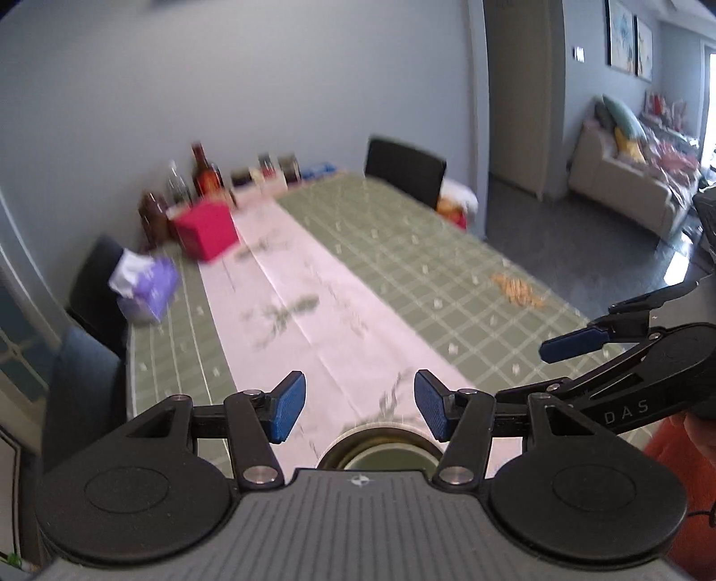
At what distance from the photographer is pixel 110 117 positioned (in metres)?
0.734

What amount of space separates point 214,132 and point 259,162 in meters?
0.204

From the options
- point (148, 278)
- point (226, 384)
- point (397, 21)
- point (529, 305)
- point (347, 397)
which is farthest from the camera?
point (397, 21)

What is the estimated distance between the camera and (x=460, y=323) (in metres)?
0.554

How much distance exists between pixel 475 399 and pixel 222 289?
2.329 ft

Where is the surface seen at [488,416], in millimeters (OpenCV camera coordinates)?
(36, 33, 84)

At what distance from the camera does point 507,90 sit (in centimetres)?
218.1

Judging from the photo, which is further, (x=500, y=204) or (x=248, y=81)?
(x=500, y=204)

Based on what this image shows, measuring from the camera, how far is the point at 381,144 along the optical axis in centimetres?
104.8

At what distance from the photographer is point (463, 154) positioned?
1.560 meters

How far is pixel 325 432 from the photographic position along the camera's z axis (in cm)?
43.2

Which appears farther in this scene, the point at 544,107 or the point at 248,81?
the point at 544,107

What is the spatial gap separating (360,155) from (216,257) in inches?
30.74

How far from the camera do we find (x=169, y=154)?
36.21 inches

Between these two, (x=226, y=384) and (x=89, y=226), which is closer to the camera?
(x=226, y=384)

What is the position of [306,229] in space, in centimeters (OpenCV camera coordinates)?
(-14.1, -18.6, 87.4)

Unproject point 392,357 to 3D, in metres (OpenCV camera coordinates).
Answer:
(0.052, 0.093, 0.519)

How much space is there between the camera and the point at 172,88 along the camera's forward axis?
0.801 meters

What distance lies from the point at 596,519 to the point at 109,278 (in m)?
0.978

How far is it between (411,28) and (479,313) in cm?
125.6

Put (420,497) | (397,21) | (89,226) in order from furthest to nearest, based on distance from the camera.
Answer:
(397,21), (89,226), (420,497)

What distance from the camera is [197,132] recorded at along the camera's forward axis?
92.9 centimetres

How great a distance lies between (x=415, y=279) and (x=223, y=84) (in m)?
0.912
